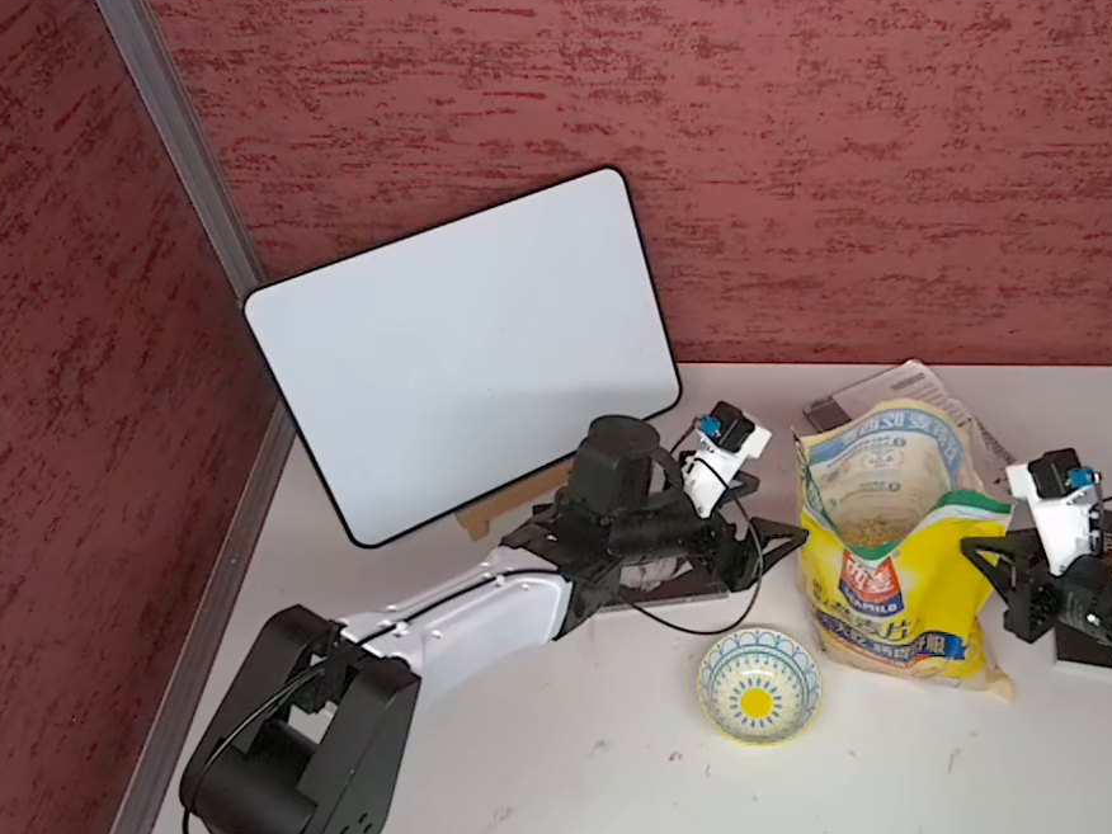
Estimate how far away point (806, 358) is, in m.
1.27
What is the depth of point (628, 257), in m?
1.04
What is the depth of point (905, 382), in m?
1.21
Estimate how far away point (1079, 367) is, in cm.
126.2
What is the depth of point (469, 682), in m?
0.58
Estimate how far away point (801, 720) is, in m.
0.90
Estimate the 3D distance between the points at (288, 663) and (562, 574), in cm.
20.4
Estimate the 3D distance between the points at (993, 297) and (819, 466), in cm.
47.9
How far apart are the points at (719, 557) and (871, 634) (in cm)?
17.7
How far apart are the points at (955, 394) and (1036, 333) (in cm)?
14.7
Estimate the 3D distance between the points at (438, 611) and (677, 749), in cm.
41.7
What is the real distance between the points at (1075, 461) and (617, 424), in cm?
35.6
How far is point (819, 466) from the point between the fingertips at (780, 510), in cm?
5.5
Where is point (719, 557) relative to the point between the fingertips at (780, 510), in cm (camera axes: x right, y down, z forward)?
-5.9, 3.5, -8.1
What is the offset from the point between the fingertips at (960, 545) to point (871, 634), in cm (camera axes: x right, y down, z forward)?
-7.2, 8.5, 3.2
